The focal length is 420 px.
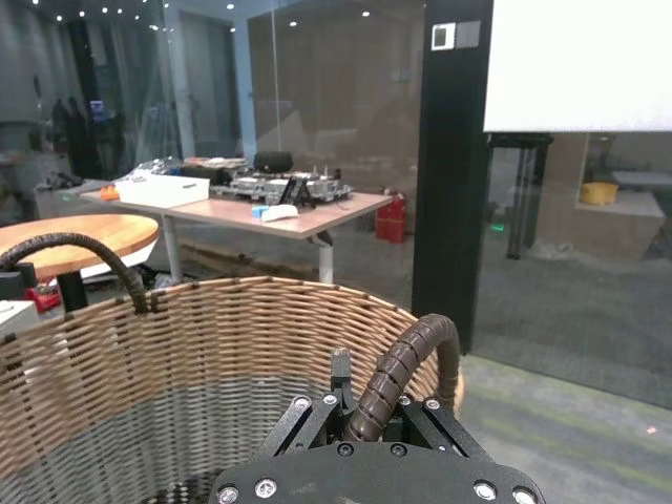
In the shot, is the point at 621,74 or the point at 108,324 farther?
the point at 621,74

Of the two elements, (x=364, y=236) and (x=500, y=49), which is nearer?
(x=500, y=49)

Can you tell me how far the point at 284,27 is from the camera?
2.089 m

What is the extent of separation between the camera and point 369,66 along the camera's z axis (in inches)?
73.51

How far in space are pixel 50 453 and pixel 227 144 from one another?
95.20 inches

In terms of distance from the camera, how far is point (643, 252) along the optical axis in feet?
4.923

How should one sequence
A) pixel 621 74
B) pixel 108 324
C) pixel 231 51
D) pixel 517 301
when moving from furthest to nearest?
pixel 231 51 → pixel 517 301 → pixel 621 74 → pixel 108 324

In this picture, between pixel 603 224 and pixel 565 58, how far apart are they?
61.6 centimetres

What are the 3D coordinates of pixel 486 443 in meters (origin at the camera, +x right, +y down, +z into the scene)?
(0.529, 0.664, 1.444)

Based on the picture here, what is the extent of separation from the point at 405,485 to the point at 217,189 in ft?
6.047

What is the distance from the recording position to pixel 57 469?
1.126 feet

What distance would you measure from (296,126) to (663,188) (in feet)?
5.325

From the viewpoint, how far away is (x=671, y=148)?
53.80 inches

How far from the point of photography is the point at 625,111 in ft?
4.499

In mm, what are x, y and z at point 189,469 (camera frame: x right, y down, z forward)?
(-152, 224, 427)

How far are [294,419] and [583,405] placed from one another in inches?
73.23

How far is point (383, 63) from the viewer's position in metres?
1.823

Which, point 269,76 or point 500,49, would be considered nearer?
point 500,49

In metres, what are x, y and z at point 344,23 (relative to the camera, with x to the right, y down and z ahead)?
(0.041, -1.054, 1.878)

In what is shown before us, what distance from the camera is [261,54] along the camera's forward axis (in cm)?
222.3

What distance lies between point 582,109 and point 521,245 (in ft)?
1.835

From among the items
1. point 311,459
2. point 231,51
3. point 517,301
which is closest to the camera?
point 311,459

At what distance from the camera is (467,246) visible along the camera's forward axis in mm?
1800
